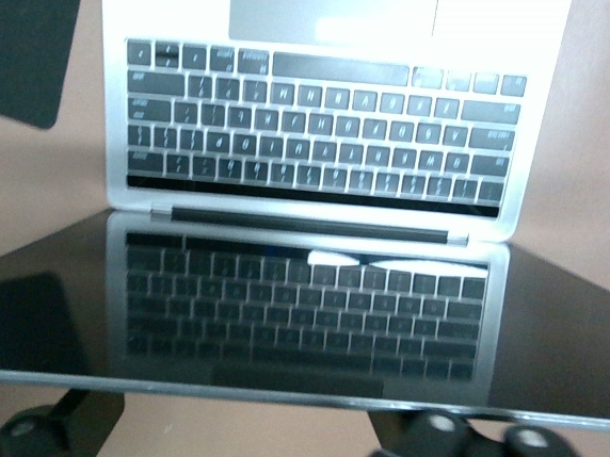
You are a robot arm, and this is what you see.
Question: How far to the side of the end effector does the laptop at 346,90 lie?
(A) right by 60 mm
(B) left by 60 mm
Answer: A

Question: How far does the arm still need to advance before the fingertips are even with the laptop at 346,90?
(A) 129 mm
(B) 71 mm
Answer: A

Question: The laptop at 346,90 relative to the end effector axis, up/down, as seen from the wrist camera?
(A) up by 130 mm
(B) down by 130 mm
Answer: A

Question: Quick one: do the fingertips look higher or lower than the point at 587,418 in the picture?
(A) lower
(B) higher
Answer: B

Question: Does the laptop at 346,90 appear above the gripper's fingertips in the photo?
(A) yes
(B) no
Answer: A

